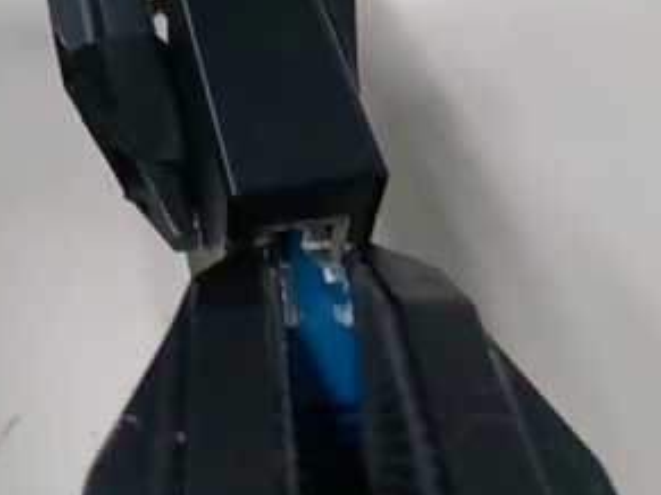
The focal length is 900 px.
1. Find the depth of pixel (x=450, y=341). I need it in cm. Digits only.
7.6
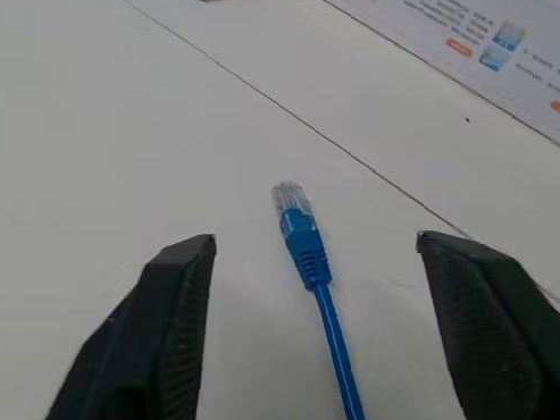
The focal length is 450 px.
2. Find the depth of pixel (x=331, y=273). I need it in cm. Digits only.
16.8
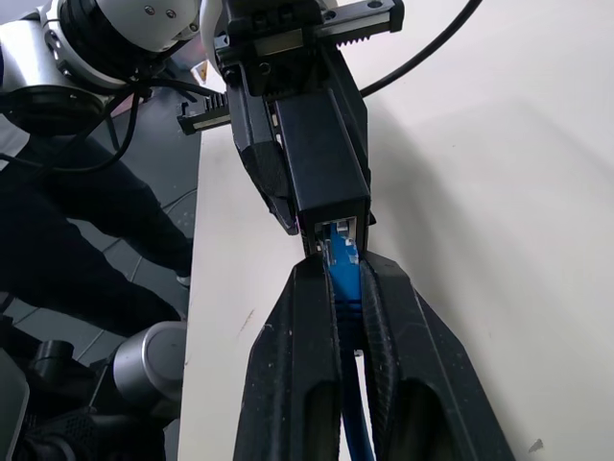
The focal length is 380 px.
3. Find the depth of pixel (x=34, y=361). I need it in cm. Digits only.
46.9
